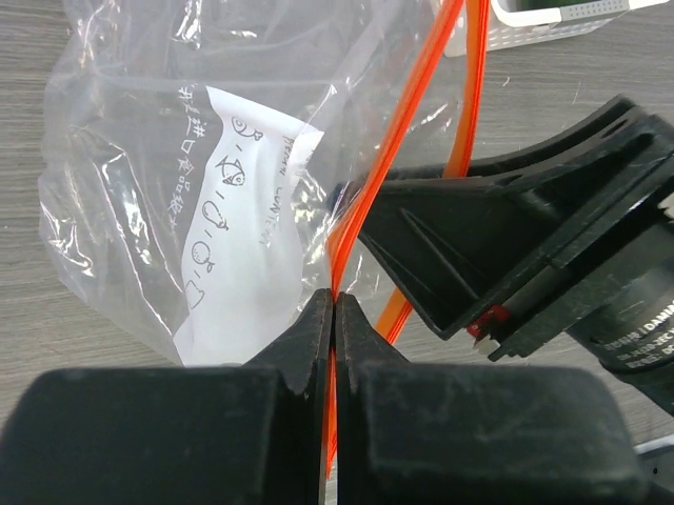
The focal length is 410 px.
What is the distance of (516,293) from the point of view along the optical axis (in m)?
0.15

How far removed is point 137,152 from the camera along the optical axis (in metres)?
0.29

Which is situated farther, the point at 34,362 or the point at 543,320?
the point at 34,362

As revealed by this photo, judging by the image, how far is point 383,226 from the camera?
0.17m

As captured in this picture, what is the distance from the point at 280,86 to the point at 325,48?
2.07 inches

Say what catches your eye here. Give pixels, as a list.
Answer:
- zipper [363, 200]

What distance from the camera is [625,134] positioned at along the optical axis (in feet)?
0.37

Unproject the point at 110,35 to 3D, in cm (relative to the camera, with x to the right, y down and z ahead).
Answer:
(-16.6, -16.1, 29.8)

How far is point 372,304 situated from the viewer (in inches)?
14.07

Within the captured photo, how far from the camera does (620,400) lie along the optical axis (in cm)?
44.3

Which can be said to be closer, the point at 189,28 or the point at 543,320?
the point at 543,320

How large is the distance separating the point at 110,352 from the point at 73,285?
5.4cm

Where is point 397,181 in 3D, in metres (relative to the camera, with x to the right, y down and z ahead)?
(0.025, -0.030, 0.169)

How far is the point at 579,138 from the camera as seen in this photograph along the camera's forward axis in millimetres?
154

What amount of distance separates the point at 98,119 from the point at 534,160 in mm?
284

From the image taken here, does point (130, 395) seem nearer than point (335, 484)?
Yes

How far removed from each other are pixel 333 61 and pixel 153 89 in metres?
0.15

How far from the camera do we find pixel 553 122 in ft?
1.41
